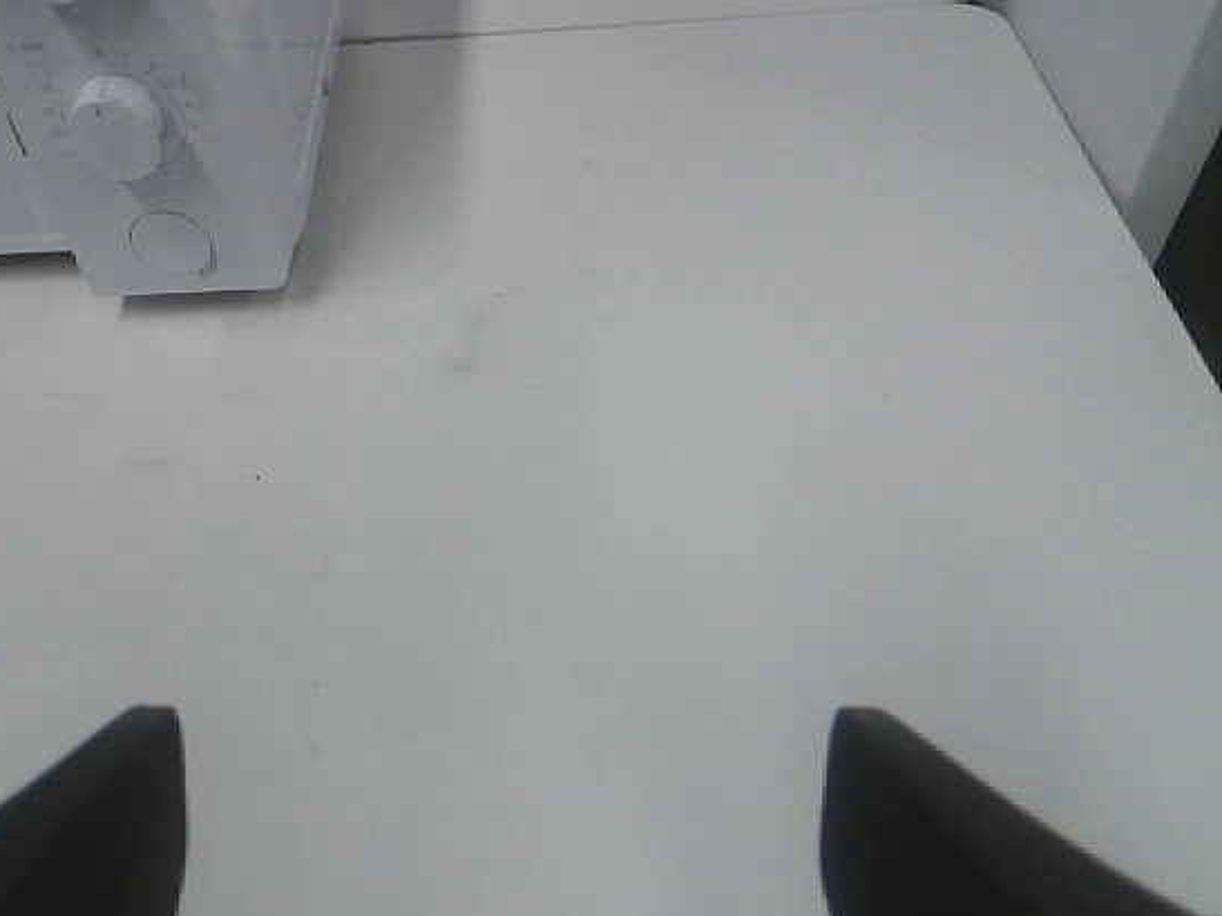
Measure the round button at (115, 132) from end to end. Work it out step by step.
True size ~ 4.0 cm
Endpoints: (115, 77), (115, 179)
Size in the image = 179 - 77 = 102 px
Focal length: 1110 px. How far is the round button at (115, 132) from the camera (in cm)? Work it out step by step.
Depth = focal length * true size / size in the image = 1110 * 4.0 / 102 = 43.5 cm
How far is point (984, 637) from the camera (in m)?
0.393
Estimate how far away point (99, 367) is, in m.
0.516
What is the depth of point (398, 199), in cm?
58.2
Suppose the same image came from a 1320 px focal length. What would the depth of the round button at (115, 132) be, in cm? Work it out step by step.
Depth = focal length * true size / size in the image = 1320 * 4.0 / 102 = 51.8 cm
